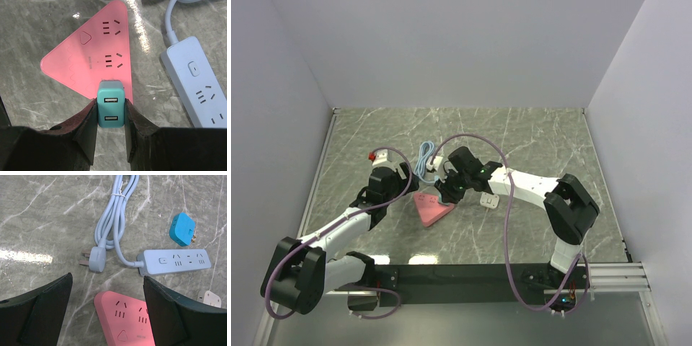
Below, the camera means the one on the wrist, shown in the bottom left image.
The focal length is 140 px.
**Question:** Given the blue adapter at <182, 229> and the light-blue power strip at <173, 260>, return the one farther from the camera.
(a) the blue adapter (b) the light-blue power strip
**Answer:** (a)

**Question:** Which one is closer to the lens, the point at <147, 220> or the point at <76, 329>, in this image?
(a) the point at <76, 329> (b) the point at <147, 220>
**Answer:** (a)

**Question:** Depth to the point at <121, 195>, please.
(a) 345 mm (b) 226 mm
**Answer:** (b)

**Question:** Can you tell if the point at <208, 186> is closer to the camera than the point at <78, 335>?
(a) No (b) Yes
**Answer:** (a)

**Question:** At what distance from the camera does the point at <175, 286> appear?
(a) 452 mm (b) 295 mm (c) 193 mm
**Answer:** (b)

